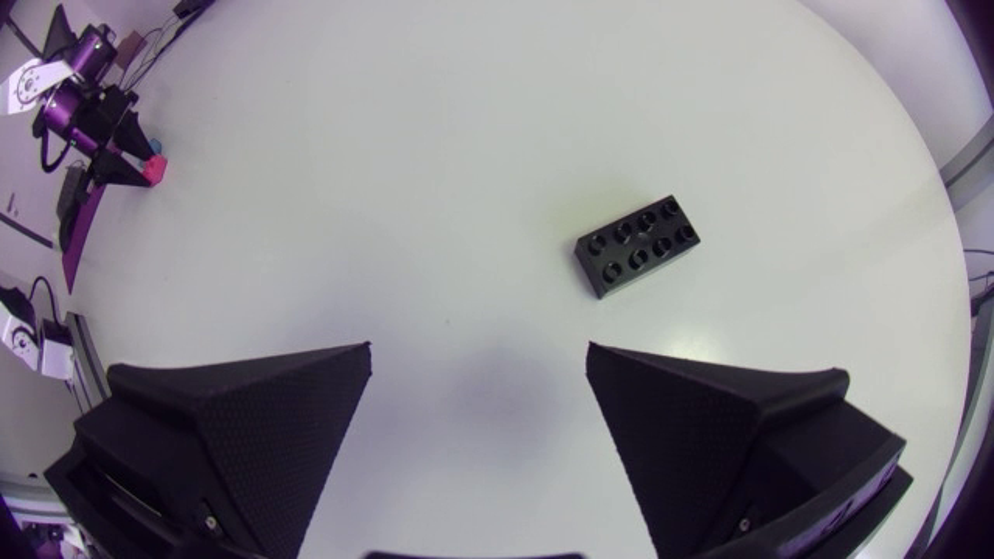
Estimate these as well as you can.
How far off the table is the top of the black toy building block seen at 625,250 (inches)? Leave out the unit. 1
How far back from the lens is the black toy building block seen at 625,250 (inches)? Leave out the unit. 7
